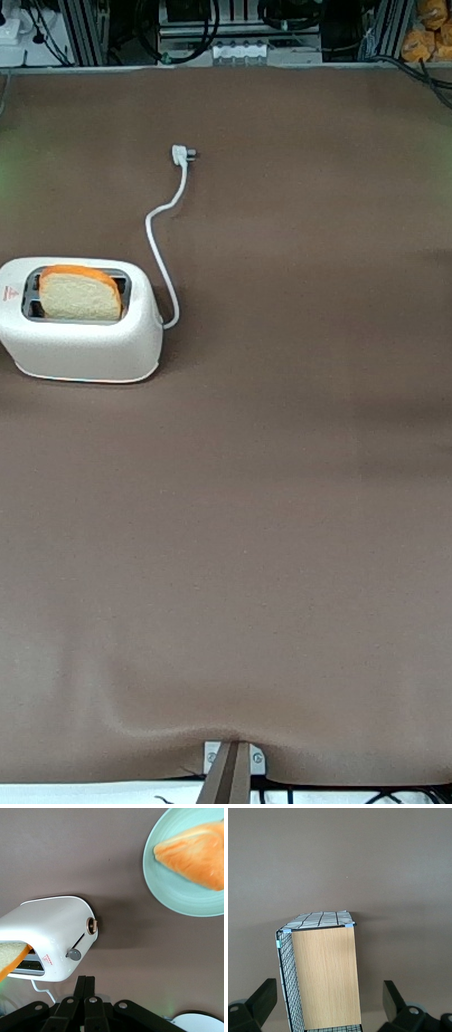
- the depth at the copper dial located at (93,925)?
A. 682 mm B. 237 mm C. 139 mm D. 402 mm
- D.
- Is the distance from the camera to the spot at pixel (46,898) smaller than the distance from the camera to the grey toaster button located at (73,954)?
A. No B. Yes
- A.
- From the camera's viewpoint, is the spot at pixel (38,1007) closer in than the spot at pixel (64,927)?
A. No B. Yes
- B.
